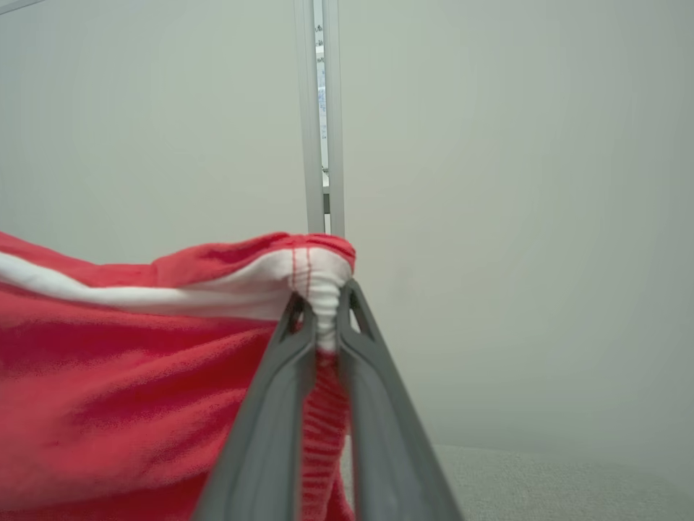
Taking 40 in as the threshold, is the spot at pixel x=560, y=151 beyond it from the camera?

no

Is the distance from the camera to the spot at pixel x=588, y=500 greater than the distance to the spot at pixel x=686, y=433?

no

Work out how far the spot at pixel x=374, y=153 is from the camera's viewpoint.

around 29.0 in

